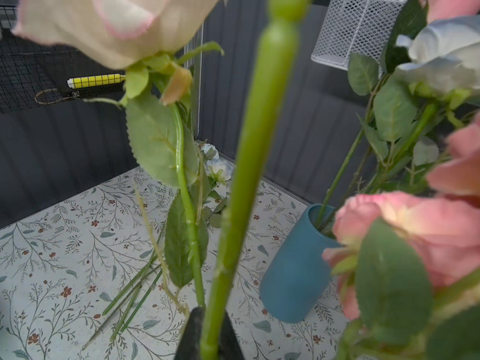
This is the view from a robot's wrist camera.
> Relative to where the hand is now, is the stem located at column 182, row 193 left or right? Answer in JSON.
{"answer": "left"}
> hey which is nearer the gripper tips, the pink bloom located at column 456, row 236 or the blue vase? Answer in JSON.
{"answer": "pink bloom"}
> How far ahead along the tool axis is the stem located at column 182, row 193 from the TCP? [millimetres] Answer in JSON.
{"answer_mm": 38}
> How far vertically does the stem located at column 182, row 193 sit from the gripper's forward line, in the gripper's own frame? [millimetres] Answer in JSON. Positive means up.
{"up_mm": 37}
